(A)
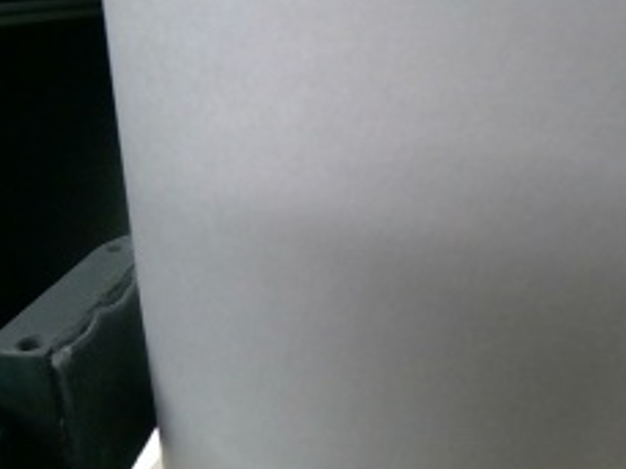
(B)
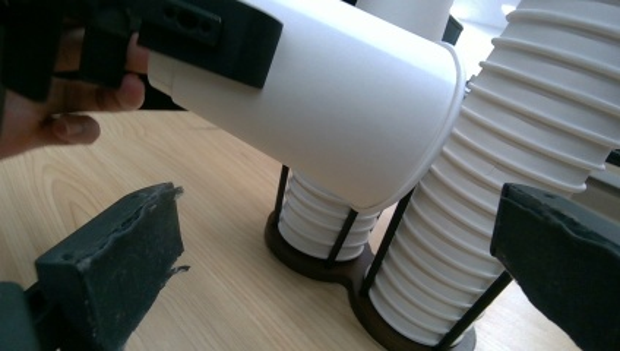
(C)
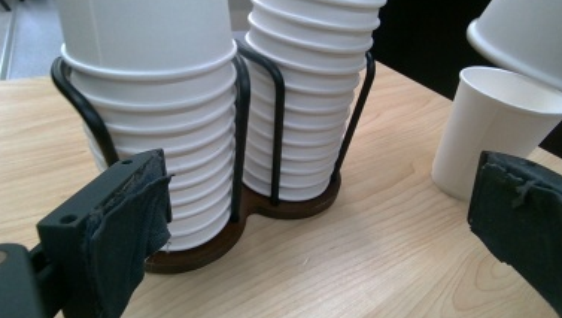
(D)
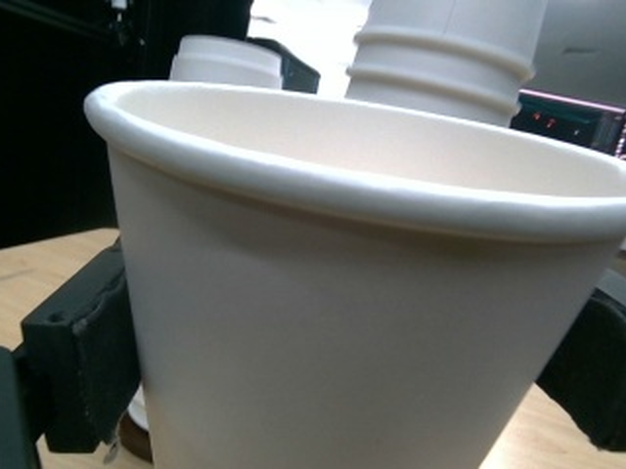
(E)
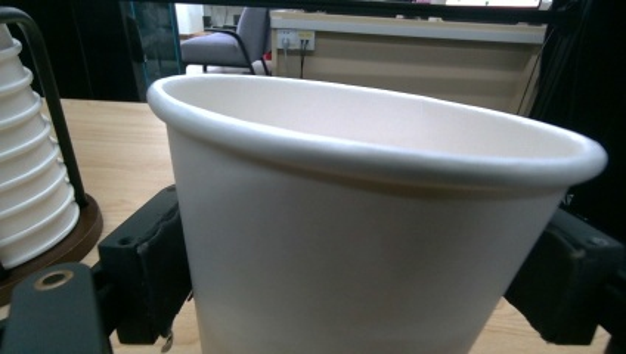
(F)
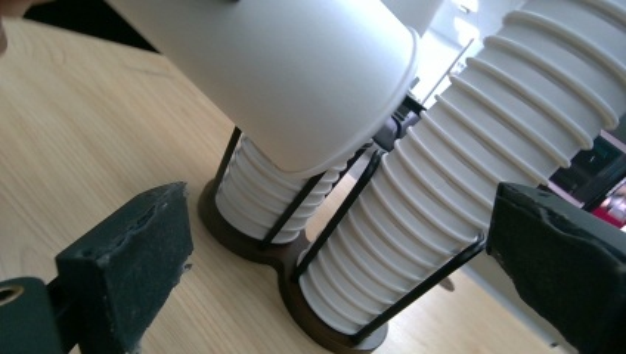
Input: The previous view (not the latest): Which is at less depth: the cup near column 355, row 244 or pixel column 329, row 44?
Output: The cup near column 355, row 244 is closer.
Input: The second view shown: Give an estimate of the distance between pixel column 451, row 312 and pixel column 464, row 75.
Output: 16.4 cm
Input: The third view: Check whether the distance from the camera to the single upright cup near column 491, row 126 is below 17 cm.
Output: No.
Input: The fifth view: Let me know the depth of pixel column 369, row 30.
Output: The camera is 140.0 cm from pixel column 369, row 30.
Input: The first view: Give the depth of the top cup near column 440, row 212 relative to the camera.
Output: About 4.8 cm from the camera.
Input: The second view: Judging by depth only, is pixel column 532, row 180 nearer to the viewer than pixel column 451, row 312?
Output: Yes.
